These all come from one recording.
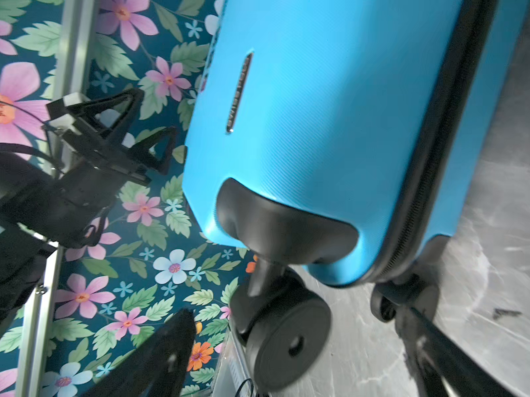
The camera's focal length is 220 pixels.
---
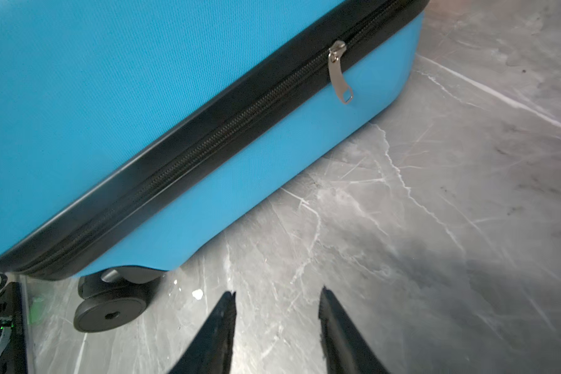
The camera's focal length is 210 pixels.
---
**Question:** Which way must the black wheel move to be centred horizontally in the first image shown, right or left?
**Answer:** Left

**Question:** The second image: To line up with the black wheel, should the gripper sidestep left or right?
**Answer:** Left

